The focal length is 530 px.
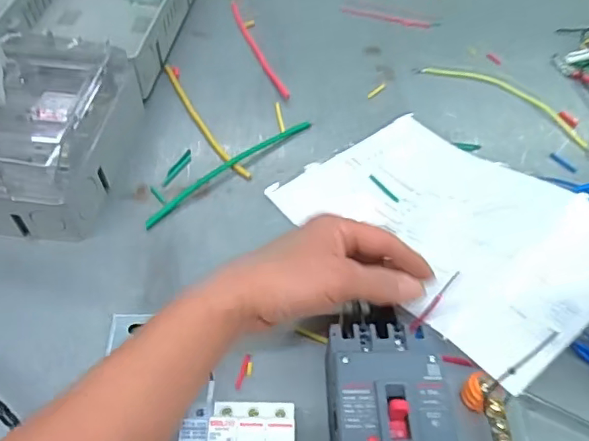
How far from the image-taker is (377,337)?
0.382 meters

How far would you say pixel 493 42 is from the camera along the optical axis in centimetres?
71.9

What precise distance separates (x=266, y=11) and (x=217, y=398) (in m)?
0.544

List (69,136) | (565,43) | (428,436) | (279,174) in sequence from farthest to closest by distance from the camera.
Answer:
(565,43) → (279,174) → (69,136) → (428,436)

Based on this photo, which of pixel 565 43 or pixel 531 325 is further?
pixel 565 43

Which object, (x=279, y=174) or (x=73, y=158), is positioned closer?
(x=73, y=158)

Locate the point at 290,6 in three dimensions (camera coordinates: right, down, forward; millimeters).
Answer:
(-5, -299, 750)

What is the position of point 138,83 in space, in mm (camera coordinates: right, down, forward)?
(-173, -152, 594)

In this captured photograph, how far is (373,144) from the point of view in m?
0.589

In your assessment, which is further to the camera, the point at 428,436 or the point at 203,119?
the point at 203,119

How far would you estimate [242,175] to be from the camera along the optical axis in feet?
1.828

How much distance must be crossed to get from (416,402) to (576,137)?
423 mm

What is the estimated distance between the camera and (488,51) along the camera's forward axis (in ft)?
2.310

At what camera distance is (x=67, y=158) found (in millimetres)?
481

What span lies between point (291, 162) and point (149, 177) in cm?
14.9

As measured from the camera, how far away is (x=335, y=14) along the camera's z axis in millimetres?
748

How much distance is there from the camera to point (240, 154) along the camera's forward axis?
57.6 cm

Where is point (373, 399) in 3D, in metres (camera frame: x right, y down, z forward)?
(0.051, 0.116, 0.341)

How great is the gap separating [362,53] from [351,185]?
22.8cm

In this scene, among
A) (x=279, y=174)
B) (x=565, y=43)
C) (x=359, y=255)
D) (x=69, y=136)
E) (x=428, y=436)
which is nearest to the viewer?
(x=428, y=436)

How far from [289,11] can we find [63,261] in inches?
18.36

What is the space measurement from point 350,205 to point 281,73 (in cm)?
21.8

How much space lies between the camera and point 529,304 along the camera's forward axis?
1.383 feet
